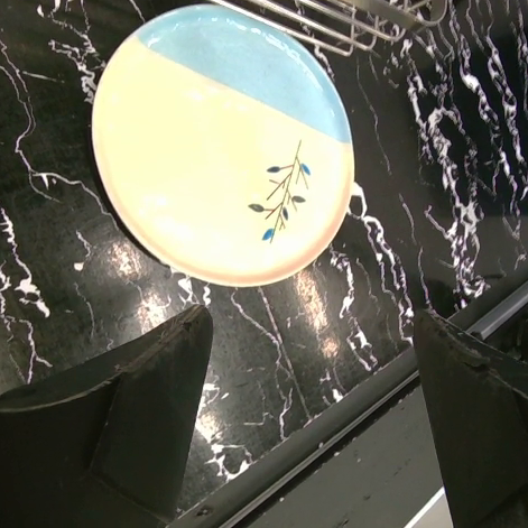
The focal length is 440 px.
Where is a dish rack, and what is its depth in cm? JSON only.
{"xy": [339, 20], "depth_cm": 39.8}
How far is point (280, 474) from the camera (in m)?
0.37
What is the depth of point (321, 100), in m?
0.37
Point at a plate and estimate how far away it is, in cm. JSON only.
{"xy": [222, 130], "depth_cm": 32.8}
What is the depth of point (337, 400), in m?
0.40
